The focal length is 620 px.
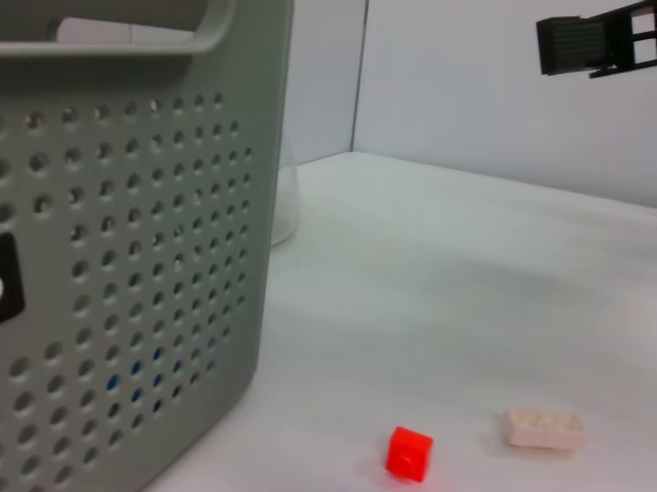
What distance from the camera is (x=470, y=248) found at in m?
0.523

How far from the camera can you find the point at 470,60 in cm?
75.5

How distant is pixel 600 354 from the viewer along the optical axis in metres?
0.369

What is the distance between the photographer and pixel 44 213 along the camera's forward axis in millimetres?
155

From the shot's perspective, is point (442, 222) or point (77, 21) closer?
point (77, 21)

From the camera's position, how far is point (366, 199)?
63.4 centimetres

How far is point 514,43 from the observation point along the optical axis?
28.74 inches

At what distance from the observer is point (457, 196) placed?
0.675 metres

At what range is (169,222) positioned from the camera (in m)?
0.199

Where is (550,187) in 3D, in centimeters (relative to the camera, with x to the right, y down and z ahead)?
(27.8, -7.7, 76.5)

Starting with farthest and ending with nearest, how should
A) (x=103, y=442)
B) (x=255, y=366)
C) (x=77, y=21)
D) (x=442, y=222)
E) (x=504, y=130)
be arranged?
(x=504, y=130)
(x=442, y=222)
(x=77, y=21)
(x=255, y=366)
(x=103, y=442)

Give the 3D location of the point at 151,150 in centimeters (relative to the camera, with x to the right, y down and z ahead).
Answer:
(-5.0, -2.9, 18.3)

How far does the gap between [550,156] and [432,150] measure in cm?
14.3

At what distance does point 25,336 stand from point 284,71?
0.137m

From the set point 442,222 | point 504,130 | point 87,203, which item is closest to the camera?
point 87,203

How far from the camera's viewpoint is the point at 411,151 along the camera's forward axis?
82.0 centimetres

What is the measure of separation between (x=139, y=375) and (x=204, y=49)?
0.342 ft

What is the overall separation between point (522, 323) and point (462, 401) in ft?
0.361

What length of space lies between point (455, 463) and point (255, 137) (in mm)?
158

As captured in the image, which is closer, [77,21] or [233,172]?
[233,172]

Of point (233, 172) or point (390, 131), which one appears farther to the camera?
point (390, 131)

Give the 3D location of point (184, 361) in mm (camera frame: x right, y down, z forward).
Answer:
(-49, 40, 225)

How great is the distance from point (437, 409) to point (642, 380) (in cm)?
12.8
